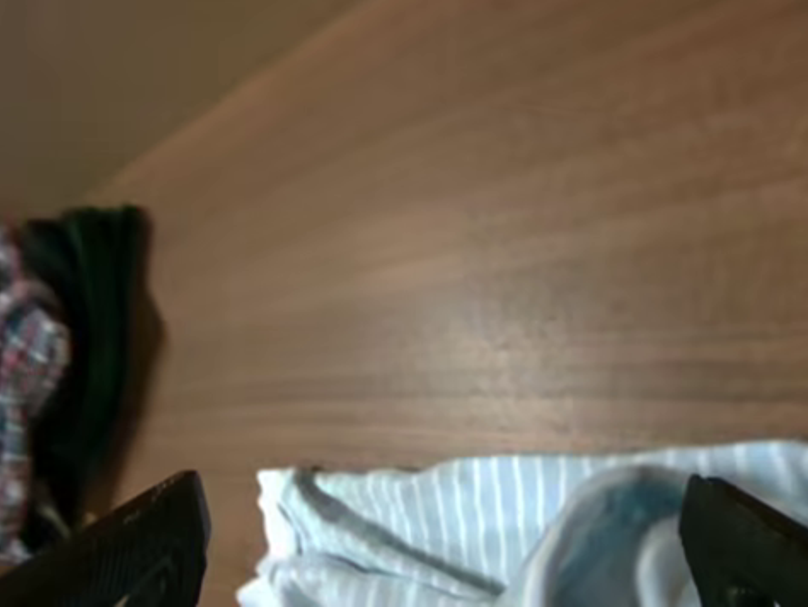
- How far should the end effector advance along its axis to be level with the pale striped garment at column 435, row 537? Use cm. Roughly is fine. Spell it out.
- Ten centimetres
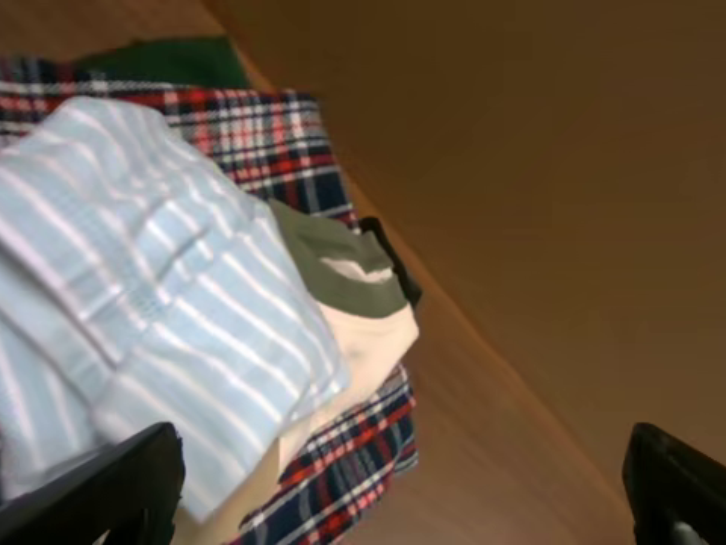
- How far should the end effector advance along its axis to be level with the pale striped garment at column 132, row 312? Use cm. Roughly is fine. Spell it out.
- Six centimetres
